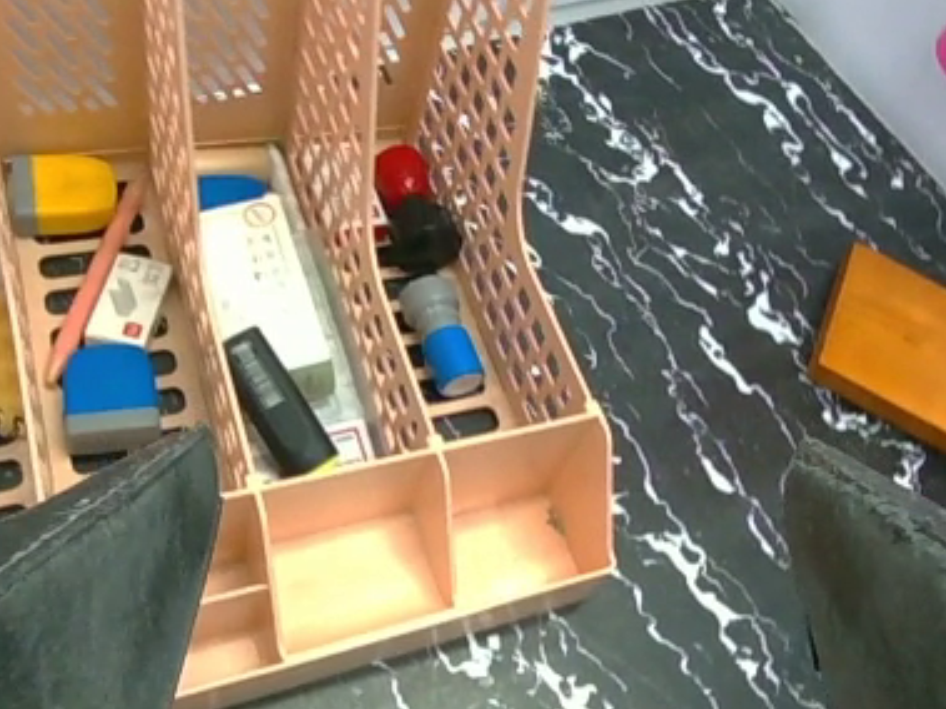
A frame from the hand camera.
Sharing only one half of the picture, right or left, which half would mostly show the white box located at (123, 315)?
left
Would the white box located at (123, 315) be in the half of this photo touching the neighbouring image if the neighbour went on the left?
yes
